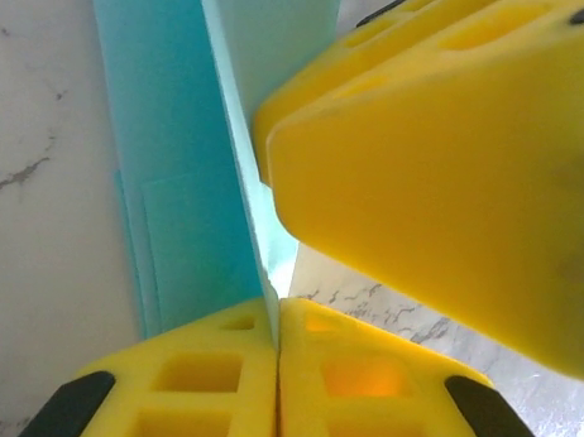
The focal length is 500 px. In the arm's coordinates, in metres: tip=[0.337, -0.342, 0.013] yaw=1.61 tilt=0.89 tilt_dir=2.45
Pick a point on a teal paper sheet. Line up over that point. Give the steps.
Teal paper sheet: at (197, 263)
Going straight down, the gripper lands at: (267, 320)
Offset right in the image ≈ -0.016 m
Offset up in the image ≈ 0.012 m
Image right, in the arm's axes = (cos(yaw), sin(yaw)) = (cos(1.61), sin(1.61)) = (-0.039, 0.999)
Image up, in the arm's axes = (-sin(yaw), cos(yaw)) = (-0.999, -0.039)
Move = offset right × image right + offset up × image up = -0.016 × (-0.039, 0.999) + 0.012 × (-0.999, -0.039) = (-0.011, -0.016) m
Goal = tip + move = (0.337, -0.342) + (-0.011, -0.016) = (0.326, -0.358) m
Distance to move = √((-0.011)² + (-0.016)²) = 0.019 m
Lined up before moving (within 0.02 m)? 0.019 < 0.02, so yes
